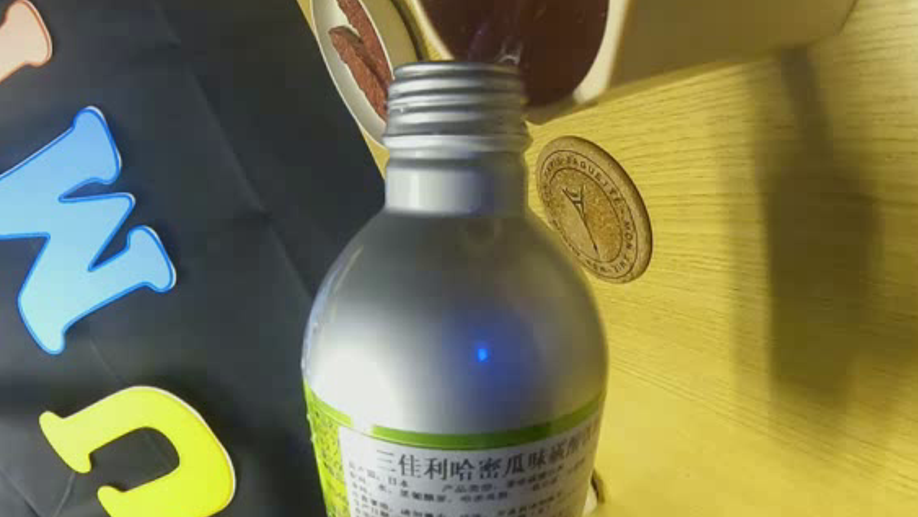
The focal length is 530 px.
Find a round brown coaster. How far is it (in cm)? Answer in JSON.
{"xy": [591, 198], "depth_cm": 33.2}
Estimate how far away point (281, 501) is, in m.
0.822
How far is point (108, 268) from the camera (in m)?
0.687
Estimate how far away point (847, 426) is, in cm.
22.8
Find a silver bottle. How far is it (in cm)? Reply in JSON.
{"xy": [452, 336], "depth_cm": 8.6}
